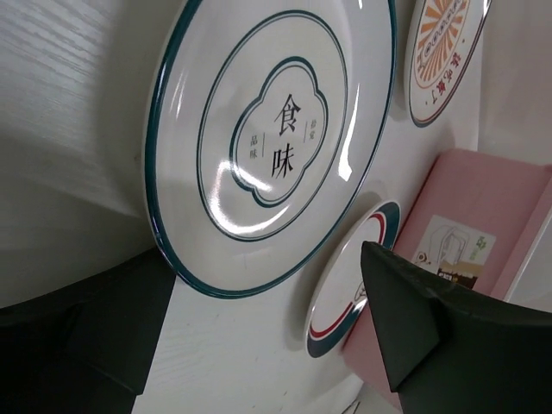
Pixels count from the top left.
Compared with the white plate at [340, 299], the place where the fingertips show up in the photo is higher.
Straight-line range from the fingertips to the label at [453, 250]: 37.0cm.
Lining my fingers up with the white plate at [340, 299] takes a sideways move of 7.5cm right.
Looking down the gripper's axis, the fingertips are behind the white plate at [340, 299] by 8.0cm.
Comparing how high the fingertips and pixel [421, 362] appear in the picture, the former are higher.
